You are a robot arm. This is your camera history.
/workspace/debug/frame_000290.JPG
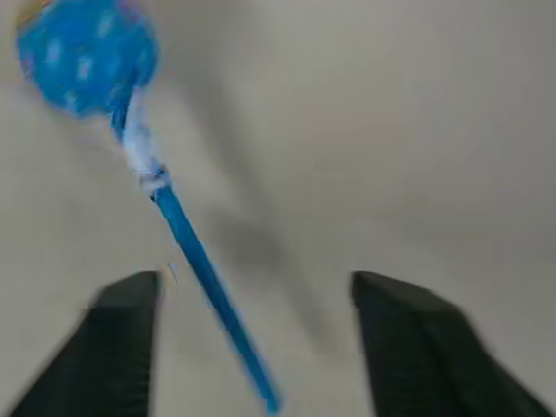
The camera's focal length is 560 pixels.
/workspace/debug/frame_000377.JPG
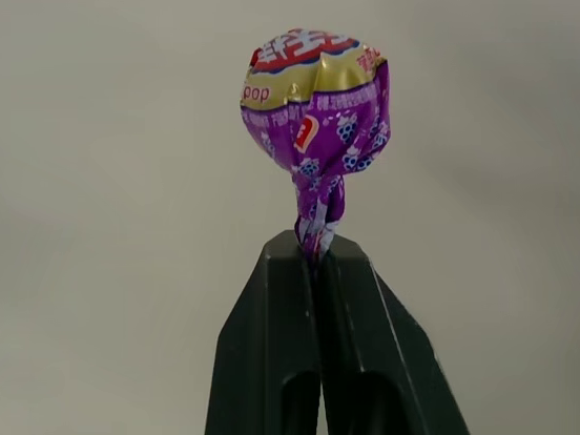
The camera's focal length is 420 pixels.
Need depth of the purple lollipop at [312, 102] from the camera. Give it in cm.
approximately 7.5 cm
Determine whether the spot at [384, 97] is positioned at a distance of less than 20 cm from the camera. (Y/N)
Y
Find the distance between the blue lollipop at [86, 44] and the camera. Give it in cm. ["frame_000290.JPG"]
approximately 10.1 cm
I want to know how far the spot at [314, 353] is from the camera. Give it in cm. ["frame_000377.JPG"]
approximately 6.0 cm
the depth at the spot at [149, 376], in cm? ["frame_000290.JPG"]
approximately 7.9 cm
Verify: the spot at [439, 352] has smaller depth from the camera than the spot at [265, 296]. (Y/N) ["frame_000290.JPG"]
Y
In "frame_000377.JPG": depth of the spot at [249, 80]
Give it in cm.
approximately 8.3 cm
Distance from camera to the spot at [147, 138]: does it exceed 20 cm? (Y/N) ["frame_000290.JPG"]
N
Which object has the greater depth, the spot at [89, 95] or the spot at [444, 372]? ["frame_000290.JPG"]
the spot at [89, 95]
